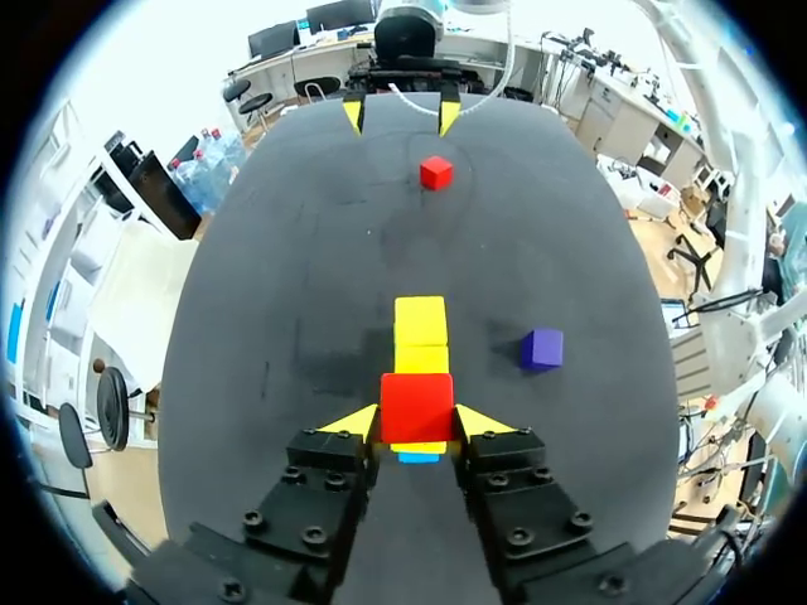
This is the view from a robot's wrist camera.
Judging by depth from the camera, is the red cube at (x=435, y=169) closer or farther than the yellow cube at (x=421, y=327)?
farther
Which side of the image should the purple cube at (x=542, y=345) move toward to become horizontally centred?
left
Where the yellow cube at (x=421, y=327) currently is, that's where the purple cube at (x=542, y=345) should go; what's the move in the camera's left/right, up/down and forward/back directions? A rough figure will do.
left: 4 in / up: 1 in / back: 2 in
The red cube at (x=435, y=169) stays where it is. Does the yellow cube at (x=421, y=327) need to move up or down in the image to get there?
up
